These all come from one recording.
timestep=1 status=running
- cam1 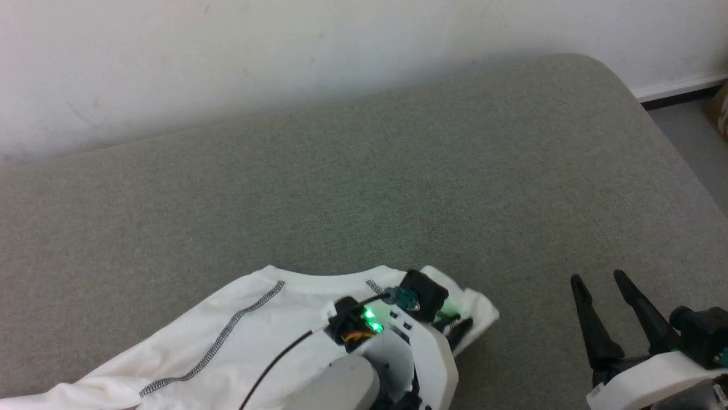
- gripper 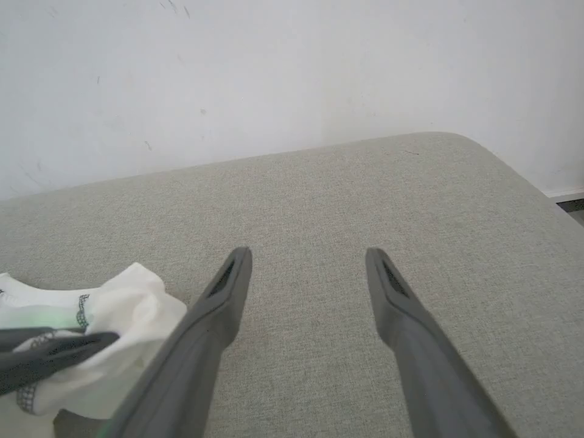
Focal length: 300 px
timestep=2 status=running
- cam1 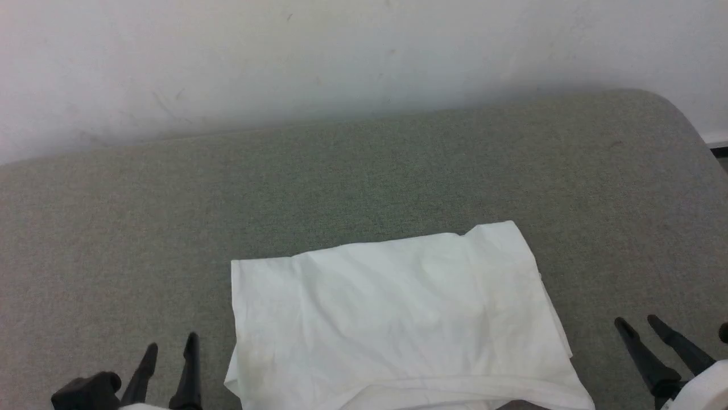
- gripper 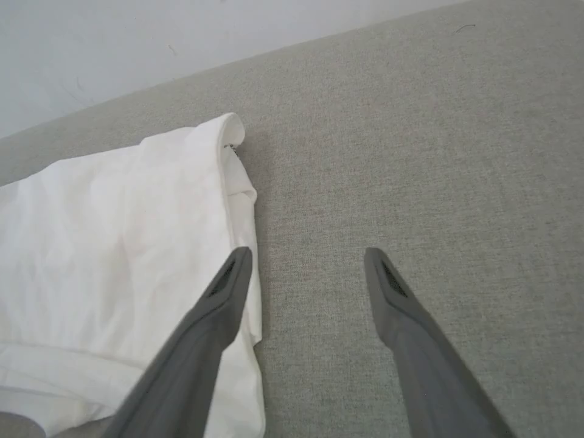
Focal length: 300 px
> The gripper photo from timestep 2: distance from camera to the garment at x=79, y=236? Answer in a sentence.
The range from the camera to the garment at x=79, y=236 is 8.8 inches.
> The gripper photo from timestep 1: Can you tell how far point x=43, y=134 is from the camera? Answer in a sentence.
The camera is separated from point x=43, y=134 by 22.4 inches.
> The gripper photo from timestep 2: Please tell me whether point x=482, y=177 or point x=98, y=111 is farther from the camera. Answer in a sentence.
Measured from the camera, the farther of point x=482, y=177 and point x=98, y=111 is point x=98, y=111.
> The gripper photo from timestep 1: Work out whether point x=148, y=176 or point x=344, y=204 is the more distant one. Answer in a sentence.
Of point x=148, y=176 and point x=344, y=204, the one sitting further away is point x=148, y=176.
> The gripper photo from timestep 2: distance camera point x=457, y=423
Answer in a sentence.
The distance from the camera to point x=457, y=423 is 2.1 inches.
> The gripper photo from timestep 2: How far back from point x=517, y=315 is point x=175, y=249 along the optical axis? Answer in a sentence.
With point x=517, y=315 set to zero depth, point x=175, y=249 sits at 2.3 inches.
